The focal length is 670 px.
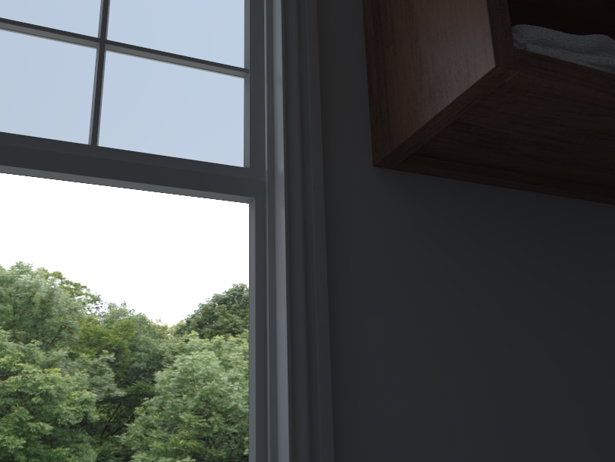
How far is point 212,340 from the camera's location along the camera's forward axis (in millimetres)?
13585

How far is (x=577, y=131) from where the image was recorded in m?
1.15

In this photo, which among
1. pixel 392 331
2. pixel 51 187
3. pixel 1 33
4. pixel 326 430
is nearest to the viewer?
pixel 326 430

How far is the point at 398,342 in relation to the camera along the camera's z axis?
1133 mm

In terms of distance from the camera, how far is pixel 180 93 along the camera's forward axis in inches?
119

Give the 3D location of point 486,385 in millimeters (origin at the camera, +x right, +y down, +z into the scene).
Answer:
(314, 271, 1175)

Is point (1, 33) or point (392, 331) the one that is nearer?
point (392, 331)

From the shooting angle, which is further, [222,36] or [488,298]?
[222,36]

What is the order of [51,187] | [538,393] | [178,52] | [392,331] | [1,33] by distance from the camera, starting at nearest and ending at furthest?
[392,331], [538,393], [1,33], [178,52], [51,187]

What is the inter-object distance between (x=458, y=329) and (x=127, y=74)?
7.41ft

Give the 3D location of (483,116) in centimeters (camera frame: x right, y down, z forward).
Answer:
(29, -19, 109)

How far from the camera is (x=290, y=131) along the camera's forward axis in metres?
1.16

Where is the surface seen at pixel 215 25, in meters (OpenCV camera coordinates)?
(-0.44, -0.97, 3.20)

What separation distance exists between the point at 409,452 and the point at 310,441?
184 mm

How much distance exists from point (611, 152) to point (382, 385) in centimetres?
61

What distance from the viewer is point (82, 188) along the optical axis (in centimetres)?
1422

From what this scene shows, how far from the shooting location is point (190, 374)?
13246 mm

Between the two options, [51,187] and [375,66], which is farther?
[51,187]

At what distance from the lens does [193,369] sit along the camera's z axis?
43.6 feet

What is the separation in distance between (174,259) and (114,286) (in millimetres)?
1312

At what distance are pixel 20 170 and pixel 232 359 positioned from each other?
1278 cm

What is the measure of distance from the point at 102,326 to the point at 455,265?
12.9 metres

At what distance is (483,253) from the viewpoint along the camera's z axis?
1265 mm
